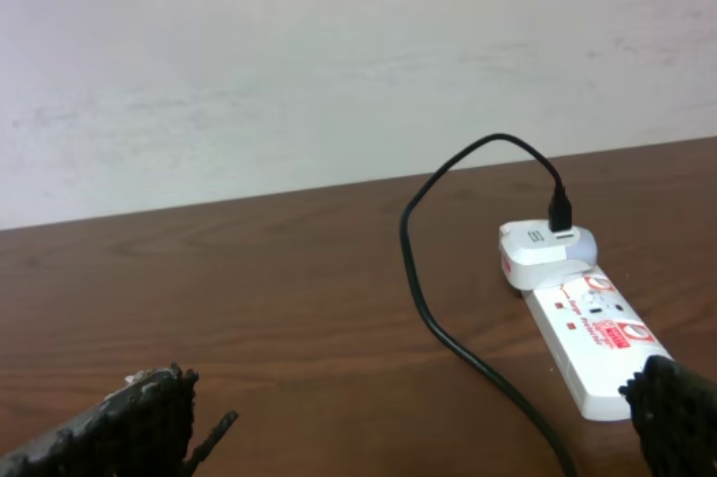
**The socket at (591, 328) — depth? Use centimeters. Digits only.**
30.2

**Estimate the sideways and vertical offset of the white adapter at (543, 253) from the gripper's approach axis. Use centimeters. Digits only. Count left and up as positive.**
-10.4, -7.3

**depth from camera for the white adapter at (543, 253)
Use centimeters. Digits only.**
33.3

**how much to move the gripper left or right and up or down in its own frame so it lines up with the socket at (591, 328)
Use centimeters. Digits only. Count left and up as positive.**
-12.8, -10.7

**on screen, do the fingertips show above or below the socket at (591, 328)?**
below

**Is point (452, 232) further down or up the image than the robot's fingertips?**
up

